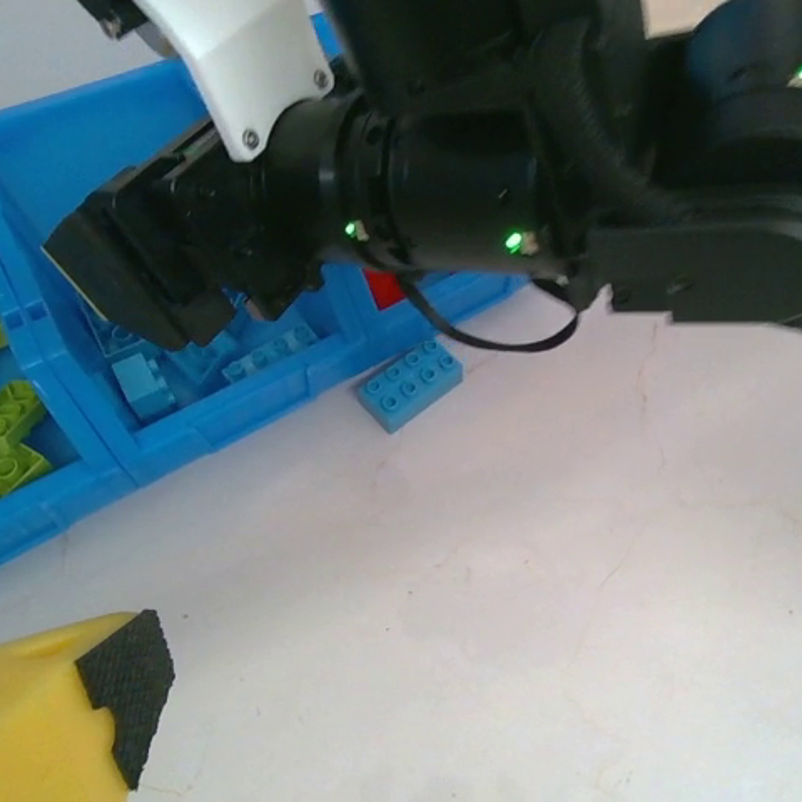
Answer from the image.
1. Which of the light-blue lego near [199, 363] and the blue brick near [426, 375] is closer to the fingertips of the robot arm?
the blue brick
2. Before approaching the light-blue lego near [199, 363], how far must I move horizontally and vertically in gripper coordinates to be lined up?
left: 188 mm / down: 95 mm
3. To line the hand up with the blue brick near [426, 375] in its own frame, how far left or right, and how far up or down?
left: 36 mm / down: 98 mm
